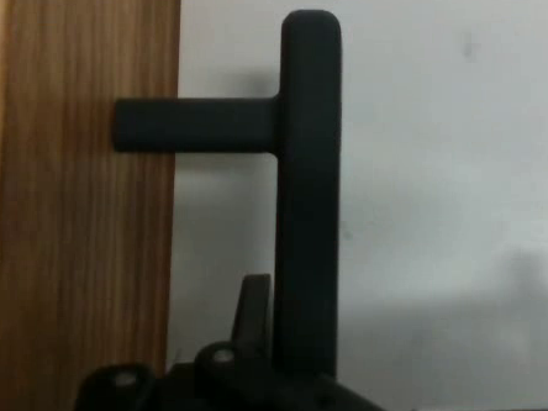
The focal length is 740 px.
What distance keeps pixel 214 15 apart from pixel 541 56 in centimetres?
10.4

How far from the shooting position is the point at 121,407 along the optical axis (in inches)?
4.67

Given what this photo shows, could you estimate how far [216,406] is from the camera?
0.430 feet

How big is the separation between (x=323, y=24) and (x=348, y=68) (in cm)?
6.8

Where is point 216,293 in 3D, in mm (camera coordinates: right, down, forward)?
(-18, 27, 232)

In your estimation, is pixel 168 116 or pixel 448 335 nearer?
pixel 168 116

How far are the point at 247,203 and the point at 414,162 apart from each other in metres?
0.05

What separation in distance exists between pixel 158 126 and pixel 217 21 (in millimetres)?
76

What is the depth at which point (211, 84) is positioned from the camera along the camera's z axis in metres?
0.24

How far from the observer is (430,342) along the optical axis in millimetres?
221

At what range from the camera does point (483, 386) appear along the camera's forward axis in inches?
8.52

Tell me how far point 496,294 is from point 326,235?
86mm

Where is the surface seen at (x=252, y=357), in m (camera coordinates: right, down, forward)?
(-0.004, 0.027, 0.131)

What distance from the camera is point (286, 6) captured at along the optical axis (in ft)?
0.79

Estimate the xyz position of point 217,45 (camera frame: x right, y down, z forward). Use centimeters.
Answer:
(-1.8, -5.2, 24.3)

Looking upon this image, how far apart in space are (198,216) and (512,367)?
10.5 centimetres

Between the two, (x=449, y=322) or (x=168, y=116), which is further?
(x=449, y=322)

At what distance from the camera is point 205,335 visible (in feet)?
0.76

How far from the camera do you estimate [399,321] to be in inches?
8.77

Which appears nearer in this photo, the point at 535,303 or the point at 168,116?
the point at 168,116

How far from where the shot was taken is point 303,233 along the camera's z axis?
156 millimetres
